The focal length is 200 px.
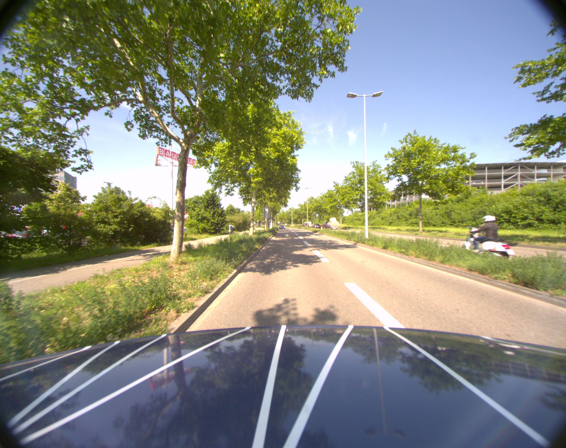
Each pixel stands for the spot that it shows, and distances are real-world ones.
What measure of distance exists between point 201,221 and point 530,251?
89.2 ft

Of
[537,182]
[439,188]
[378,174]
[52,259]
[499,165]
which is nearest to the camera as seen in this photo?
[52,259]

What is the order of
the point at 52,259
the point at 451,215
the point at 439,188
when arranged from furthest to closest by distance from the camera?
the point at 451,215, the point at 439,188, the point at 52,259

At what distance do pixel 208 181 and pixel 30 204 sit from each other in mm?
13744

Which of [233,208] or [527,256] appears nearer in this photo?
[527,256]

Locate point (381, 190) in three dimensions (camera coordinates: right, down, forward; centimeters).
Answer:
(1576, -579, 3224)

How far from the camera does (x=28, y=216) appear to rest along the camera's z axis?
8120 mm

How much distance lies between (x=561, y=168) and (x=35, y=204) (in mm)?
127144

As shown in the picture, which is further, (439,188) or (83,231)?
(439,188)

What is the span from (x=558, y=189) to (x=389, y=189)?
16824 millimetres

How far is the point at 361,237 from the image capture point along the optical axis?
13.1 metres

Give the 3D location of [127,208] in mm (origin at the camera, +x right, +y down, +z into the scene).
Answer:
(-10118, -1153, 12843)

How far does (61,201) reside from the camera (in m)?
16.5

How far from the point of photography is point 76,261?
9048mm

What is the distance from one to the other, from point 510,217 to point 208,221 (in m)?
36.0

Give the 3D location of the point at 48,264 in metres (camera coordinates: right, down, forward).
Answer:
(-9.86, 1.60, 8.33)

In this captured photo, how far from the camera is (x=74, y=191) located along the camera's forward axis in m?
17.2

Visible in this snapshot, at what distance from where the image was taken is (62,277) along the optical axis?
21.6 ft

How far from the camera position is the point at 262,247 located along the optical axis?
12798 mm

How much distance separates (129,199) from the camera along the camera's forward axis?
1334 cm

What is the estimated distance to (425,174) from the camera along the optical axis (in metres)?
21.3

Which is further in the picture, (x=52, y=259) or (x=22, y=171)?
(x=52, y=259)

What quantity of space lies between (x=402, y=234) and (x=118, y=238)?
994 inches
